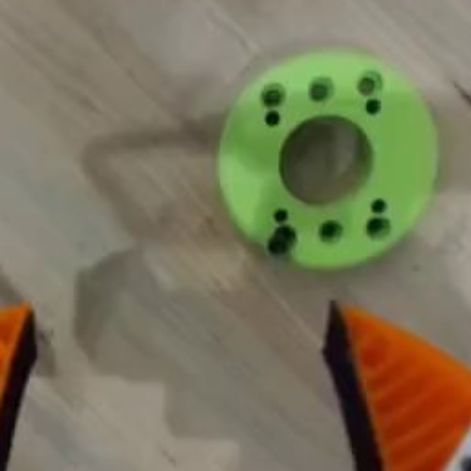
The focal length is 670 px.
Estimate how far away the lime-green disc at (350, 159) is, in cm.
27.0
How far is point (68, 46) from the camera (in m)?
0.297
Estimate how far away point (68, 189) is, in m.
0.310
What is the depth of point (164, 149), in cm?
30.1
